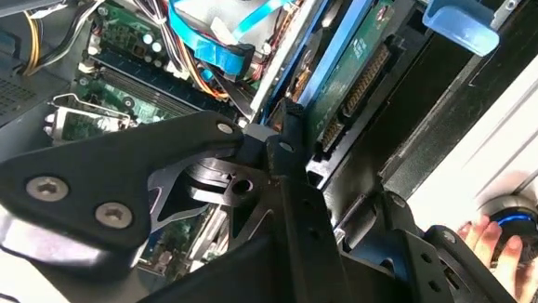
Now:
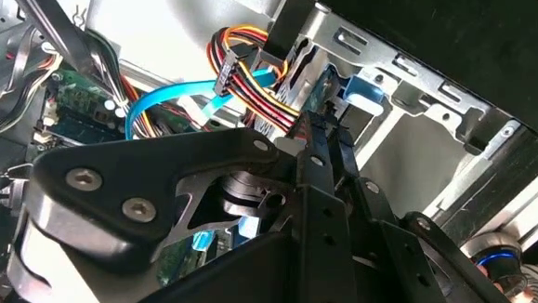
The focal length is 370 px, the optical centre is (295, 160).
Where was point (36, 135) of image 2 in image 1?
[81, 65]
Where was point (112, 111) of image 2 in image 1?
[150, 45]
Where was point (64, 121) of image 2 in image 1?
[106, 52]
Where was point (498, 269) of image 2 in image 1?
[514, 229]
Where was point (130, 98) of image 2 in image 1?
[168, 17]
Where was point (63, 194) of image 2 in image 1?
on the gripper
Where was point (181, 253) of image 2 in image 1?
hidden
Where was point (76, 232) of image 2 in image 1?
moved
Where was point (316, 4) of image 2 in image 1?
out of view
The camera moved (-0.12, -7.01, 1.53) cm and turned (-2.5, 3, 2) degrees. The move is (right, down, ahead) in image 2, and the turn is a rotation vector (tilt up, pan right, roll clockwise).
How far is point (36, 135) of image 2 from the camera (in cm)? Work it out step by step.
Match in image 1: (81, 65)
Lens distortion: small
Corrected for the turn = (81, 65) rotated by (2.5, -3, -2) degrees = (48, 52)
Parallax in y = 52 - 135 = -83 px
Pixels from centre = 52 - 160 = -108 px
Depth = (focal length * move down - pixels from centre * move ahead) / parallax = (370 * (-7.01) - (-108) * 1.53) / (-83) = (-2593.7 - (-165.24)) / (-83) = -2428.46 / (-83) = 29.3 cm
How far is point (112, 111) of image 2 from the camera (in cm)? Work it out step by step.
Match in image 1: (150, 45)
Lens distortion: small
Corrected for the turn = (150, 45) rotated by (2.5, -3, -2) degrees = (120, 30)
Parallax in y = 30 - 111 = -81 px
Pixels from centre = 30 - 160 = -130 px
Depth = (focal length * move down - pixels from centre * move ahead) / parallax = (370 * (-7.01) - (-130) * 1.53) / (-81) = (-2593.7 - (-198.9)) / (-81) = -2394.8 / (-81) = 29.6 cm
